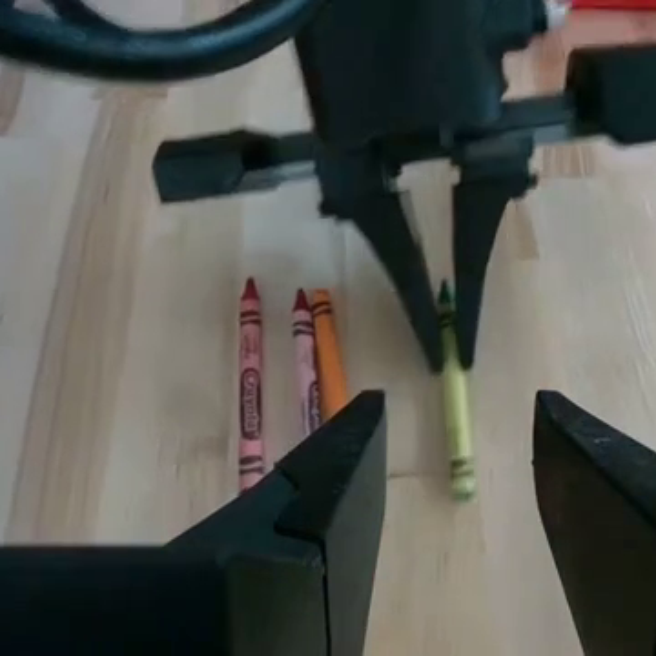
- Is the red crayon near [250, 458] inside the sphere of radius 5cm centered on the gripper fingertips? (Y/N)
- N
- Suppose the gripper doesn't move. Would the orange crayon near [332, 374] need to move left to come in line with it? (Y/N)
- N
- To reach the yellow-green crayon near [458, 410], which way would the red crayon near [250, 458] need to slide across the image, right or left?
- Right
- Can you tell me whether moving the gripper 5.4cm forward would bring its fingertips beyond the yellow-green crayon near [458, 410]? (Y/N)
- N
